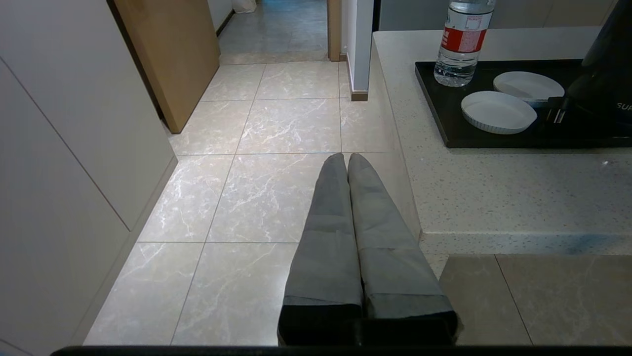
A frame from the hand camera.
<question>What's the range from the camera to the tiled floor near x=276, y=128?
[A] 1180 mm
[B] 2093 mm</question>
<answer>B</answer>
<question>Give me the direct distance from the point at x=44, y=174 to the tiled floor near x=276, y=128.
[A] 624 mm
[B] 2710 mm
[C] 1300 mm</question>
<answer>C</answer>
<question>Who is nearer to the camera, the point at x=274, y=55 or the point at x=550, y=193?
[A] the point at x=274, y=55
[B] the point at x=550, y=193</question>
<answer>B</answer>
<question>Distance of the point at x=577, y=271 relative to the point at x=56, y=220?
[A] 3691 mm
[B] 883 mm
[C] 1805 mm
[D] 7546 mm</question>
<answer>C</answer>
<question>Compute the depth of the point at x=56, y=220 in camera coordinates.
[A] 1542 mm
[B] 991 mm</question>
<answer>B</answer>
